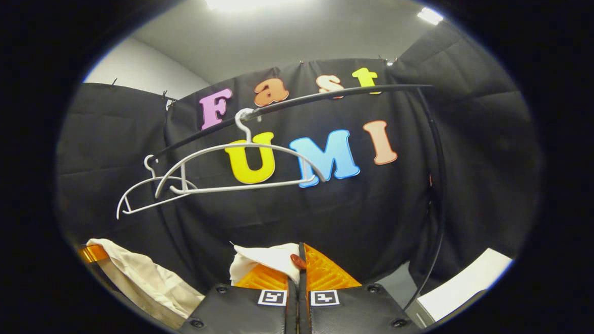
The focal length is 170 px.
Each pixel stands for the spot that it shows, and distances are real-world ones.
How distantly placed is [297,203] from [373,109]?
793 millimetres

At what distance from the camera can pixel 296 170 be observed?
0.84 m

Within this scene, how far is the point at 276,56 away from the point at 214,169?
2.09 m

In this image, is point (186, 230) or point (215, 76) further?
point (215, 76)

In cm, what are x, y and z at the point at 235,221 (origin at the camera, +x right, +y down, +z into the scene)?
(-34.1, 33.8, 80.8)

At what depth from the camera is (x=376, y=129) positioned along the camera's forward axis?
86.9 cm

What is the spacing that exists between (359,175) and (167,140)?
4.006 feet

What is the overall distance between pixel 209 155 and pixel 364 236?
108.1 cm

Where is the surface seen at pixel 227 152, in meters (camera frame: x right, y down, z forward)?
(-0.388, -0.098, 0.849)

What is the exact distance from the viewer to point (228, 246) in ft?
2.63

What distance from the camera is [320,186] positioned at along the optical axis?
2.754 ft

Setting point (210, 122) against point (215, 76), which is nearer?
point (210, 122)

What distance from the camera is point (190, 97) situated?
0.85 m

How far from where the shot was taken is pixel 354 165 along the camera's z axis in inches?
33.72

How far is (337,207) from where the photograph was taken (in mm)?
845

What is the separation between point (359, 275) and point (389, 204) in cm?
65.6

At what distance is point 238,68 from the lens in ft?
6.60

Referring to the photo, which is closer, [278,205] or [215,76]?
[278,205]

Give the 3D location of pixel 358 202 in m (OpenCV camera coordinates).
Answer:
(0.354, 0.224, 0.861)

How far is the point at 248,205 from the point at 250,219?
0.300 feet

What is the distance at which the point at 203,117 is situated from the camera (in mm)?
851
